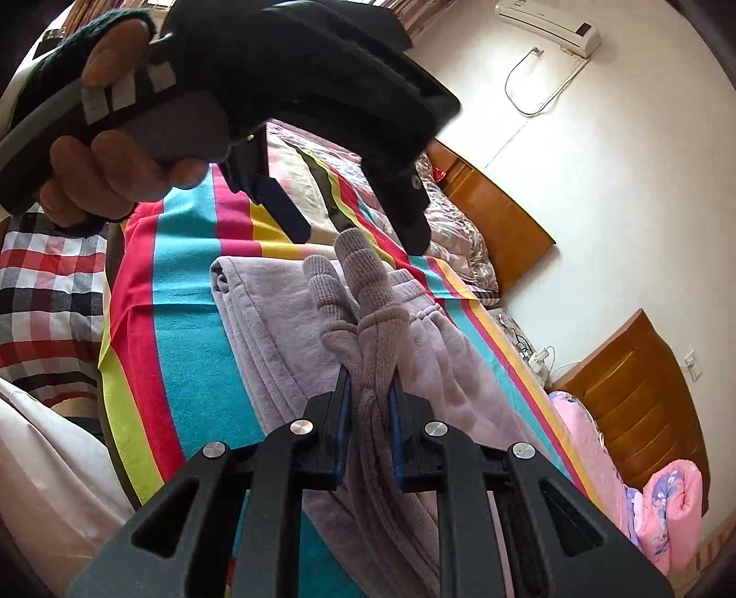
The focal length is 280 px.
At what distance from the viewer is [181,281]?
0.188m

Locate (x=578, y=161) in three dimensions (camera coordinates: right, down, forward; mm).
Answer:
(1205, -837, 1158)

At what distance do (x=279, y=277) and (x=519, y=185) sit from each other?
5.577 ft

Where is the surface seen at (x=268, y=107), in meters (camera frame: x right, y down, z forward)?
(-0.032, -0.063, 0.070)

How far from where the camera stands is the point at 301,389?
159mm

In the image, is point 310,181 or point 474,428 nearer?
point 474,428

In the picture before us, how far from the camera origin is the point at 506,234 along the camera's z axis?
1.465m

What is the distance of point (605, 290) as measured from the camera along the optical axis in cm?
114.9

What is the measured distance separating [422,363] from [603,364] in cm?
146.7

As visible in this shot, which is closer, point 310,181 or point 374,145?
point 374,145

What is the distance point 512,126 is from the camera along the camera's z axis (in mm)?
1388

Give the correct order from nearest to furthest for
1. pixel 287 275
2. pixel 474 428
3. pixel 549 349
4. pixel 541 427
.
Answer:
pixel 474 428 → pixel 287 275 → pixel 541 427 → pixel 549 349

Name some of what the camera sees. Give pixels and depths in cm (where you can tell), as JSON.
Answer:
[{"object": "striped blanket", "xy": [184, 258], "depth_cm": 20.1}, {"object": "pants", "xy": [276, 322], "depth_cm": 18.5}, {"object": "checked sheet", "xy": [42, 285]}]

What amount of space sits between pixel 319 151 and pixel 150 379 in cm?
132.9

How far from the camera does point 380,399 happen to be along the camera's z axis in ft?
0.349

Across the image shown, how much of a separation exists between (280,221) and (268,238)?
12.5 centimetres

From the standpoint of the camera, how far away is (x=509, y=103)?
136.4cm

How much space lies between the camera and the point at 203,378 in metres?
0.154
